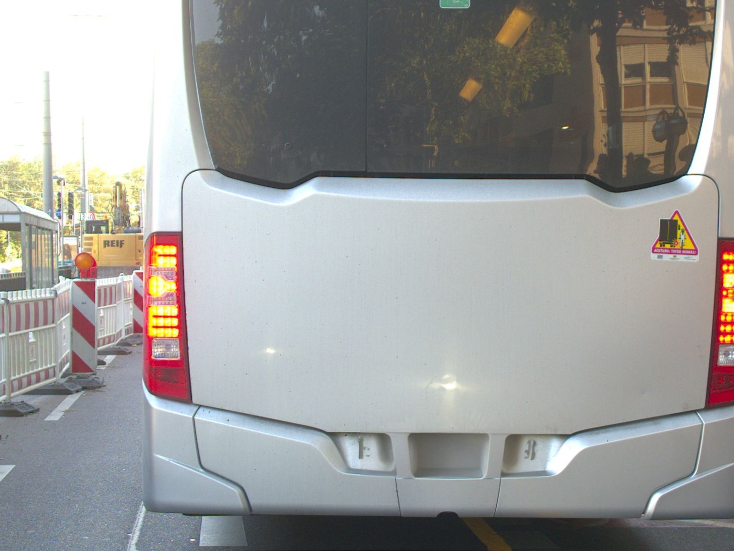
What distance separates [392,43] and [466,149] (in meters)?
0.51

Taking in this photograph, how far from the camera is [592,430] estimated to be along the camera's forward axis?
6.28m

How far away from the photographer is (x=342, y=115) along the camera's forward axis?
6278 mm

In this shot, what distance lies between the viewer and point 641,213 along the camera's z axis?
20.6 feet

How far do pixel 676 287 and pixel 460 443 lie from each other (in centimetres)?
106

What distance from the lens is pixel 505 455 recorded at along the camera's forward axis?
627 cm

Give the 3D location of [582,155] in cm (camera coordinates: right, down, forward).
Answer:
(86, -48, 629)

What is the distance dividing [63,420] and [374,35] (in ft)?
27.8

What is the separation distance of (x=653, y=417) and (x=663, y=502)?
1.12ft

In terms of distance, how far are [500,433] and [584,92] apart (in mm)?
1406

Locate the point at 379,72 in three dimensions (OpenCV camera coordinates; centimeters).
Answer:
(5, -81, 629)

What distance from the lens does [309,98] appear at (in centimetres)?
629

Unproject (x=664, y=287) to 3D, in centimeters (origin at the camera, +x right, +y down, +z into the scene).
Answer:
(119, 5, 629)

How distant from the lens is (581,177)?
20.5ft

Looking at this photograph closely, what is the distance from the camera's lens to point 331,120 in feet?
20.5

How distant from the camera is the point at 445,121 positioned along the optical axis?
20.6 ft

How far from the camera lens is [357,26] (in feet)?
20.6

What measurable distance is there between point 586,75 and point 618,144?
1.02 feet
